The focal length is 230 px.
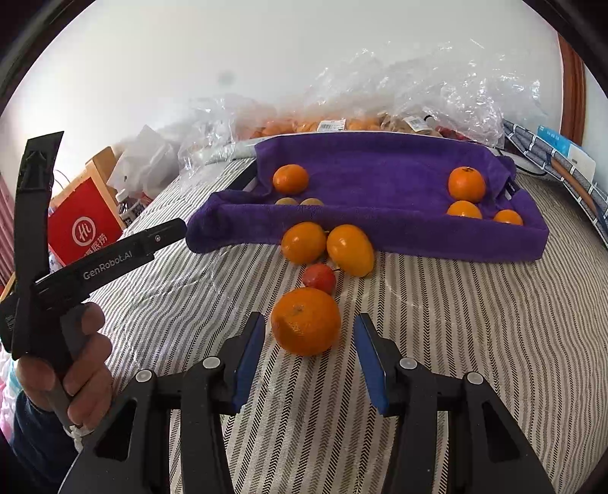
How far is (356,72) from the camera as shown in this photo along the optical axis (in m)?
0.348

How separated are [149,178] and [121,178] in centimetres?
8.7

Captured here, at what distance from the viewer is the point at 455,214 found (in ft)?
0.536

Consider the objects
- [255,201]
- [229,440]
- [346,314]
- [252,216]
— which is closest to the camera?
[229,440]

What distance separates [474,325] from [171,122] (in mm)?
778

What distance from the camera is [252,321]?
0.106 m

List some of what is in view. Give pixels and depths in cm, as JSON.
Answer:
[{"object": "orange", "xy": [306, 321], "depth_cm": 12.4}]

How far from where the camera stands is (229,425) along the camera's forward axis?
108 millimetres

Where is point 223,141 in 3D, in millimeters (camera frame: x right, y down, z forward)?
(-141, -195, 336)

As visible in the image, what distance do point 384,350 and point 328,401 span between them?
56mm

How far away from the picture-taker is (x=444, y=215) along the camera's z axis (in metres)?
0.151

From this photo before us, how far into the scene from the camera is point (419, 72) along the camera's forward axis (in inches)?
11.97

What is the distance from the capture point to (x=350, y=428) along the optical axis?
0.100 m

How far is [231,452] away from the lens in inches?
3.77

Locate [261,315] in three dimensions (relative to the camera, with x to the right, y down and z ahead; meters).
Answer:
(-0.023, 0.028, 0.112)

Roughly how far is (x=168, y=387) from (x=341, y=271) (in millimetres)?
144

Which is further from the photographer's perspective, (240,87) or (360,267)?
(240,87)

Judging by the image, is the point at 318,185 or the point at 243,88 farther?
the point at 243,88
